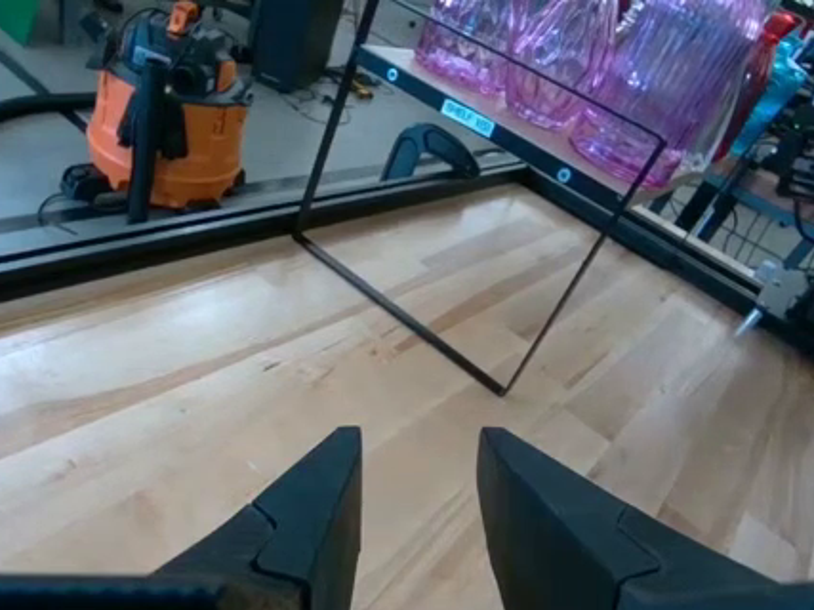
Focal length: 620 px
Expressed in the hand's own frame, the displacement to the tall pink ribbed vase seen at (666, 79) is 6 inches right, 3 inches up and 10 inches forward.
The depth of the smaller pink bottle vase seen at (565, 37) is 14 inches.
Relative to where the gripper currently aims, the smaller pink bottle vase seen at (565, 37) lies 4 inches right and 4 inches up.
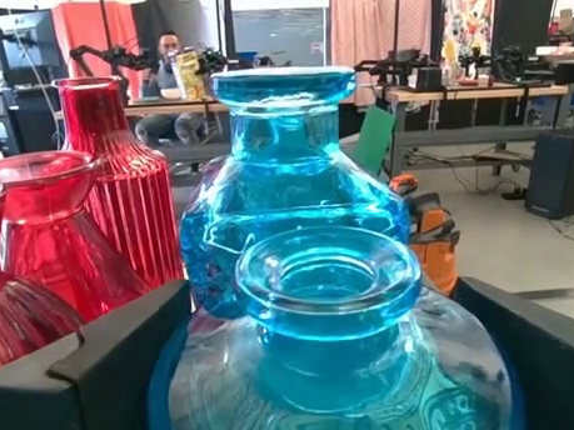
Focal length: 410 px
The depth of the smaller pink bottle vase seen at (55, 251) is 5 inches.
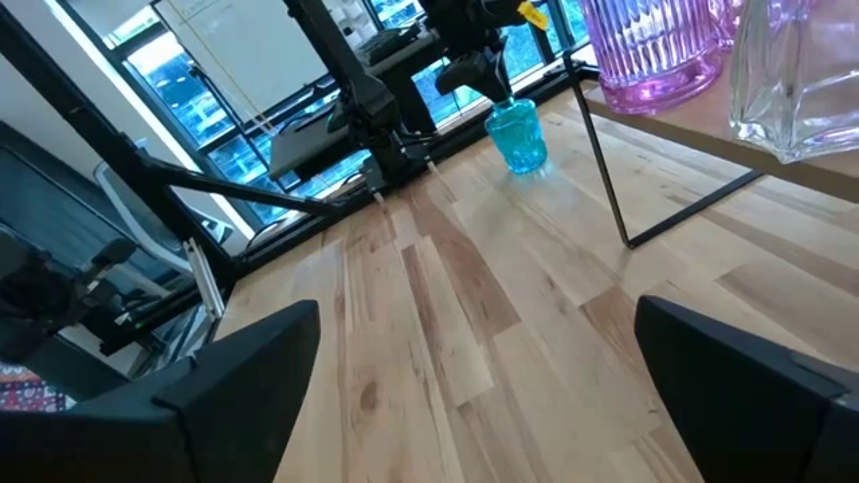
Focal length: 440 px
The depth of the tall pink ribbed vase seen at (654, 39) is 9 inches.
